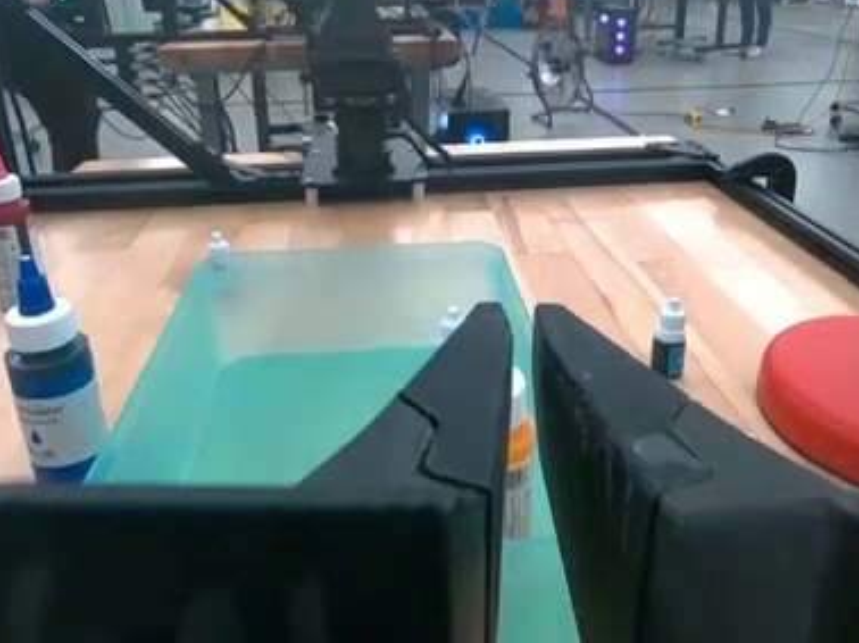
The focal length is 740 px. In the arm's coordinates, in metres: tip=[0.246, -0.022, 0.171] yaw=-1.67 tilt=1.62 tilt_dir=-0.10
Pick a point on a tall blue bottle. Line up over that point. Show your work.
Tall blue bottle: at (51, 360)
Spot straight below the gripper: below the image
Offset right in the image ~ -0.163 m
Offset up in the image ~ 0.154 m
Image right, in the arm's axes = (cos(yaw), sin(yaw)) = (cos(-1.67), sin(-1.67)) = (-0.099, -0.995)
Image up, in the arm's axes = (-sin(yaw), cos(yaw)) = (0.995, -0.099)
Move = offset right * image right + offset up * image up = -0.163 * (-0.099, -0.995) + 0.154 * (0.995, -0.099) = (0.169, 0.147) m
Goal = tip + move = (0.246, -0.022) + (0.169, 0.147) = (0.415, 0.125) m
Distance to move = sqrt(0.169**2 + 0.147**2) = 0.224 m
Lined up before moving (within 0.02 m)? 0.224 >= 0.02, so no
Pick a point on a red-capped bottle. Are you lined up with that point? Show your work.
Red-capped bottle: at (5, 212)
Spot straight below the gripper: below the image
Offset right in the image ~ -0.238 m
Offset up in the image ~ 0.263 m
Image right, in the arm's axes = (cos(yaw), sin(yaw)) = (cos(-1.67), sin(-1.67)) = (-0.099, -0.995)
Image up, in the arm's axes = (-sin(yaw), cos(yaw)) = (0.995, -0.099)
Move = offset right * image right + offset up * image up = -0.238 * (-0.099, -0.995) + 0.263 * (0.995, -0.099) = (0.285, 0.211) m
Goal = tip + move = (0.246, -0.022) + (0.285, 0.211) = (0.531, 0.189) m
Distance to move = sqrt(0.285**2 + 0.211**2) = 0.355 m
Lined up (within 0.02 m)? 0.355 >= 0.02, so no
